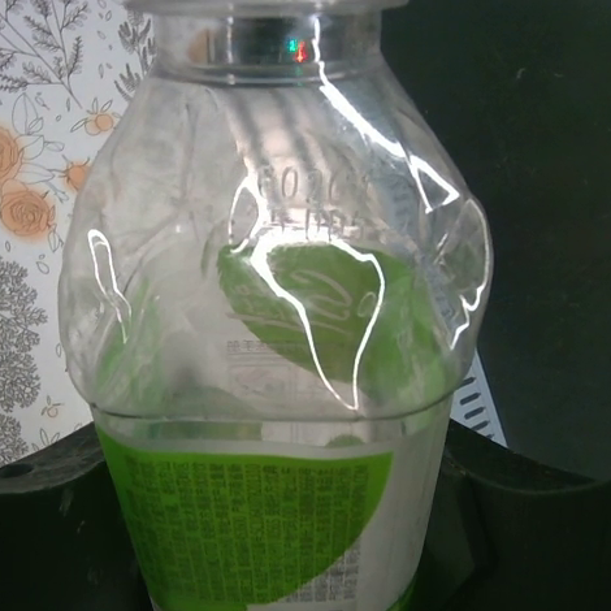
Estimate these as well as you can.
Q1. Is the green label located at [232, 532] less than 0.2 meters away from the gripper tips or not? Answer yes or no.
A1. yes

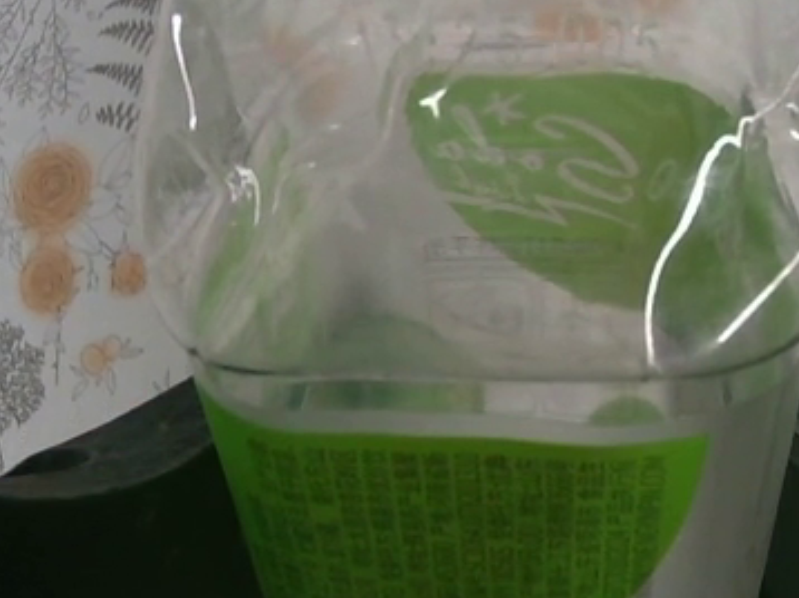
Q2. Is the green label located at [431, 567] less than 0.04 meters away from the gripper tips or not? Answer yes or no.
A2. no

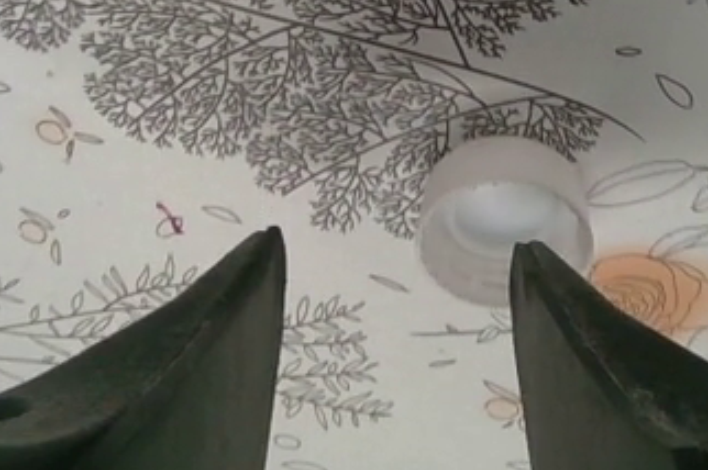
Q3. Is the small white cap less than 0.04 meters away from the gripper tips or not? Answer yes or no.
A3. yes

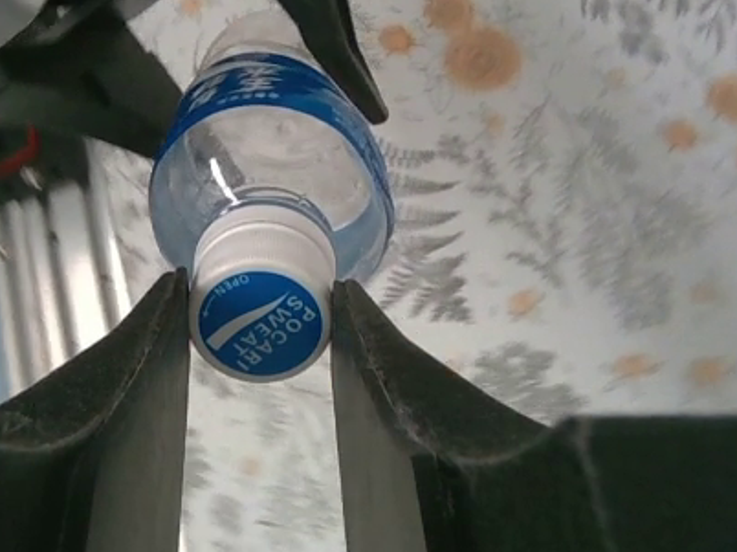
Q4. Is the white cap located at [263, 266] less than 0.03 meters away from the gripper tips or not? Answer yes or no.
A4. yes

